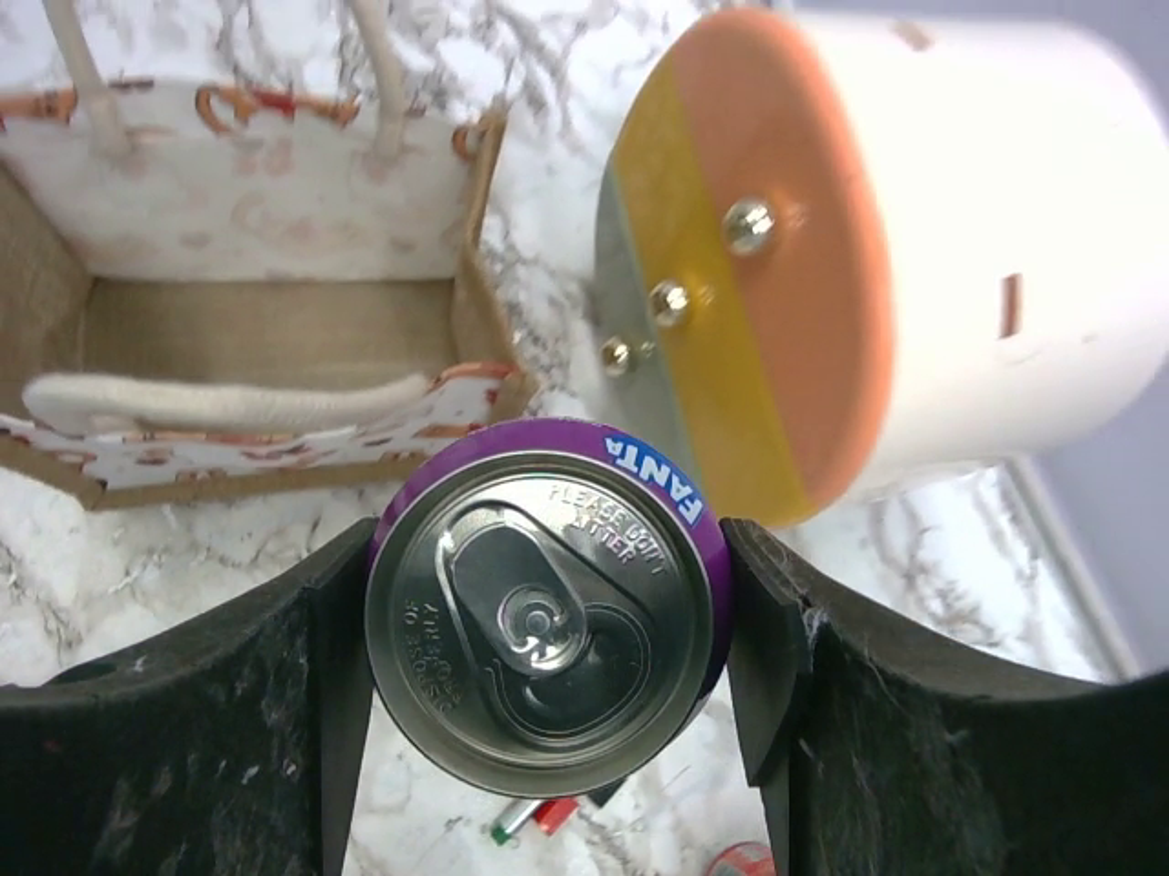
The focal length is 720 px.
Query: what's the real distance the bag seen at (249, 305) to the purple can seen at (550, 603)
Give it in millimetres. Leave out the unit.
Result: 380
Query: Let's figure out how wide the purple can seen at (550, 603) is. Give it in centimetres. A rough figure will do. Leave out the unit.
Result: 6
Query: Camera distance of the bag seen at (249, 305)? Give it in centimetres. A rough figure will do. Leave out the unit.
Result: 42
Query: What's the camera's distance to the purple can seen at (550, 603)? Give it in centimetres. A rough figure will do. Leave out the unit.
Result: 11
